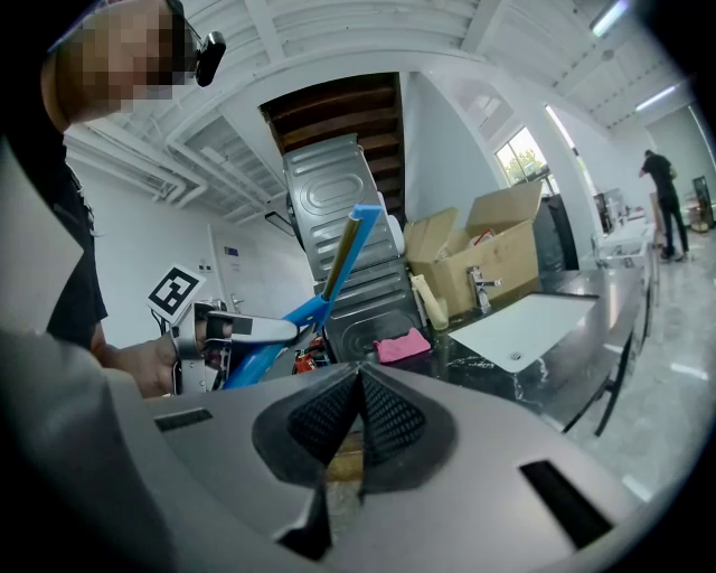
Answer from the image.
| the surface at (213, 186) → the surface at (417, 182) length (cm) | 236.7 |
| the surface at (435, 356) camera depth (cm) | 39.4 |
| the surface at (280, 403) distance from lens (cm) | 6.1 |
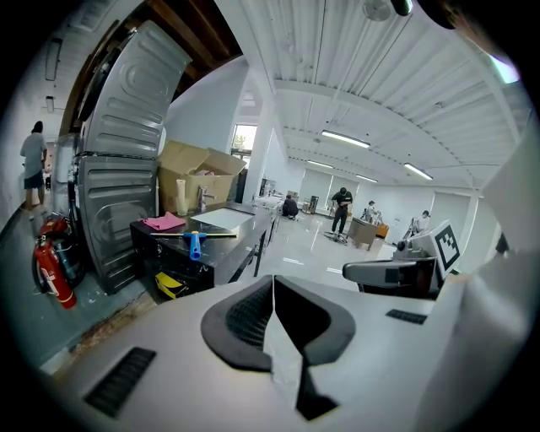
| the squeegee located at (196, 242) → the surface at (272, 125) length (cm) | 235.8 |
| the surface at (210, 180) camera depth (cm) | 90.7 |
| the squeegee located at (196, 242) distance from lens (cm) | 37.4 |
